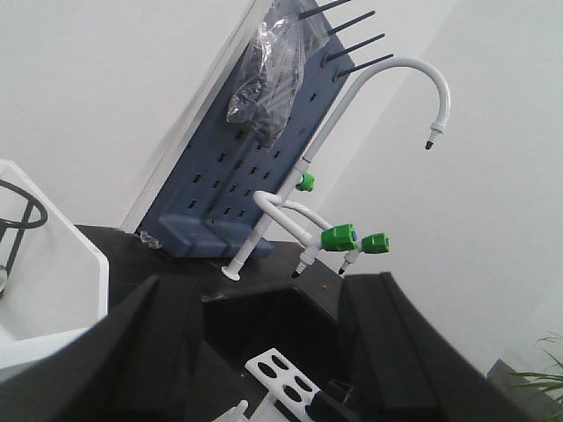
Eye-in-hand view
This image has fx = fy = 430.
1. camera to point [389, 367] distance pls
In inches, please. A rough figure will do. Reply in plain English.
Its depth is about 3 inches.
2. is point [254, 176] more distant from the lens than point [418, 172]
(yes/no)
no
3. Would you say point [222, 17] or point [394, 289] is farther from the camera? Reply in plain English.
It would be point [222, 17].
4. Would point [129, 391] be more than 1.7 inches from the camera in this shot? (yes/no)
yes
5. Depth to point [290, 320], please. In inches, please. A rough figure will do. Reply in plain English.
41 inches, roughly.
